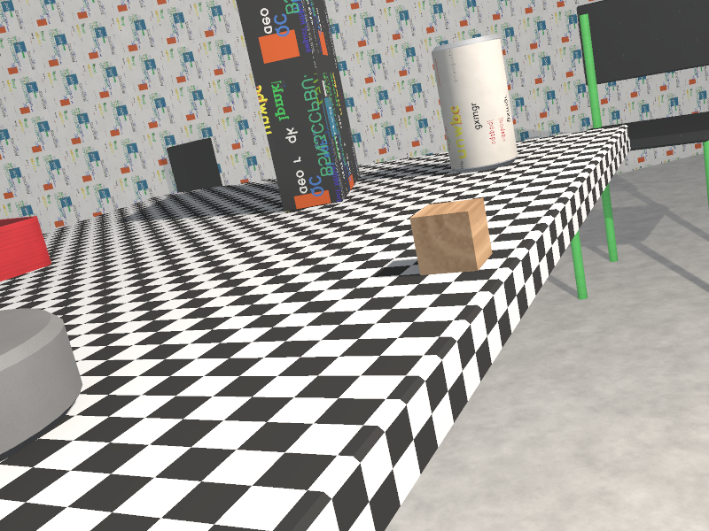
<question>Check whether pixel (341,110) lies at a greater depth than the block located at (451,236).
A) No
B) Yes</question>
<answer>B) Yes</answer>
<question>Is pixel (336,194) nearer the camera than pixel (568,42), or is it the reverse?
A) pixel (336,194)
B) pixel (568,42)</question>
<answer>A) pixel (336,194)</answer>
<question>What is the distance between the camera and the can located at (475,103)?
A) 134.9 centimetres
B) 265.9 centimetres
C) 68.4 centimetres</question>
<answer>C) 68.4 centimetres</answer>
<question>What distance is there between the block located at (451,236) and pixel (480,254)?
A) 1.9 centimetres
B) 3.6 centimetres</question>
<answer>A) 1.9 centimetres</answer>
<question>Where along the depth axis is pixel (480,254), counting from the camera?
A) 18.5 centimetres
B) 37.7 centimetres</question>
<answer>B) 37.7 centimetres</answer>
